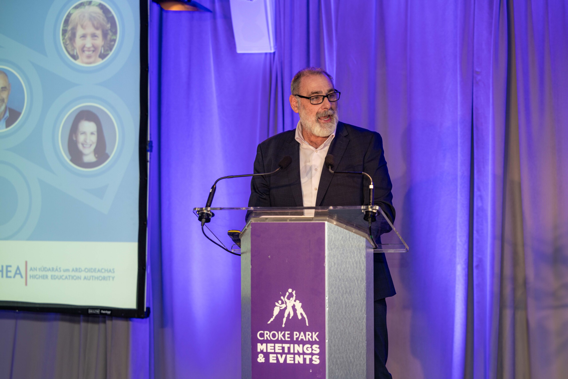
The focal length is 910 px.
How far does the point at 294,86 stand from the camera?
4926 millimetres

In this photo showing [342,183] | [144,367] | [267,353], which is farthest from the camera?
[144,367]

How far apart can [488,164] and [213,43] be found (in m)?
2.20

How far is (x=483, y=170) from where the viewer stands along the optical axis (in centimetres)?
544

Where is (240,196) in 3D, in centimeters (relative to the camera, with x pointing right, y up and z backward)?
(-30, -5, -625)

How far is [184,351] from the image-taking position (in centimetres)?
630

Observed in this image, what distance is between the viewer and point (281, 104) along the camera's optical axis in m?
6.13

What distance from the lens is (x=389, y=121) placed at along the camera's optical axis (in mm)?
5867

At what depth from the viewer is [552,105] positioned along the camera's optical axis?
17.5 feet

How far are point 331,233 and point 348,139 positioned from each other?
6.11 ft

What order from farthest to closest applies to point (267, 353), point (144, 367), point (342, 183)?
point (144, 367), point (342, 183), point (267, 353)

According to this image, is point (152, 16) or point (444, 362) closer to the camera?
point (444, 362)

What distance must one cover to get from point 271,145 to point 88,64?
7.32ft

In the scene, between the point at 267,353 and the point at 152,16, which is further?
the point at 152,16

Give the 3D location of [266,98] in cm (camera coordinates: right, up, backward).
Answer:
(-12, 62, -626)

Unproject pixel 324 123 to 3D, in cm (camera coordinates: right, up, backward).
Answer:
(21, 34, -465)

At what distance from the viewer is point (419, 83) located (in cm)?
576

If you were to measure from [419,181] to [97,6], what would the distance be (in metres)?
2.67

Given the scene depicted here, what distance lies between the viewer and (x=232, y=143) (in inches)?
251

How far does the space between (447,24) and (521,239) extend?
140 centimetres

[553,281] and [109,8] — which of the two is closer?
[553,281]

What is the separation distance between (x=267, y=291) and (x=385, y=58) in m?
3.42

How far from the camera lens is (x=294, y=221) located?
2.83 meters
